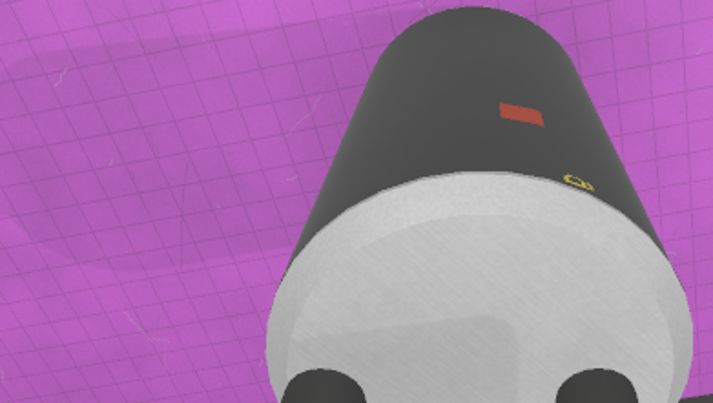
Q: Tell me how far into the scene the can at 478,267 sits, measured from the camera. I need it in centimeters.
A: 9 centimetres.
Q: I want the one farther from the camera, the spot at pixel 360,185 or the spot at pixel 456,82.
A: The spot at pixel 456,82.
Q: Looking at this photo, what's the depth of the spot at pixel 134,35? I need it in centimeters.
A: 22 centimetres.
